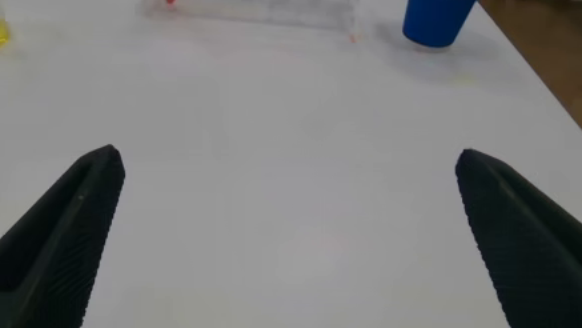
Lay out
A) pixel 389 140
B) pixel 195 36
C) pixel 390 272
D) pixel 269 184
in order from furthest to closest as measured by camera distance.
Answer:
1. pixel 195 36
2. pixel 389 140
3. pixel 269 184
4. pixel 390 272

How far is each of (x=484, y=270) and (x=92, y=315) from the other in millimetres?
240

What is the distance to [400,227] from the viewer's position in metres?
0.303

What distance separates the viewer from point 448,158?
36.6 centimetres

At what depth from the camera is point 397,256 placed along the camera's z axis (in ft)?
0.933

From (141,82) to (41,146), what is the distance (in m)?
0.112

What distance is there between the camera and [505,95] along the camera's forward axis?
45.2cm

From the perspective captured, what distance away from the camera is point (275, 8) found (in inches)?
20.04

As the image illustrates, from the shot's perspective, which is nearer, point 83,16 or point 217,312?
point 217,312

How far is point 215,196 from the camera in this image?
0.301 meters

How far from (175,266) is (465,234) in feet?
0.648

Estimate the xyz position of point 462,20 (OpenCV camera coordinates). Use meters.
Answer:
(0.183, -0.153, 0.482)

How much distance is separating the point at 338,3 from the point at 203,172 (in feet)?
0.982

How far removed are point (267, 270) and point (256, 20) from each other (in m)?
0.341

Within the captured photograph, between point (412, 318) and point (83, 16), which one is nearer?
point (412, 318)

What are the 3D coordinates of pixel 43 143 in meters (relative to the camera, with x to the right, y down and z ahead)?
(-0.190, -0.016, 0.317)

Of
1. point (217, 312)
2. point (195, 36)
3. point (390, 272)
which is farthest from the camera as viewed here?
point (195, 36)

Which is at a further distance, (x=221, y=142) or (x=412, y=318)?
(x=221, y=142)

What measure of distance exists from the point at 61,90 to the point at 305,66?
0.233 m

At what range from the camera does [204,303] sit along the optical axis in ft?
0.789

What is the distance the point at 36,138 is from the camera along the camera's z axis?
32.0cm

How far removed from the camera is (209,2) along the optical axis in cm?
50.7

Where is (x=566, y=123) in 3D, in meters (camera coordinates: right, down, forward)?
(0.258, -0.038, 0.426)
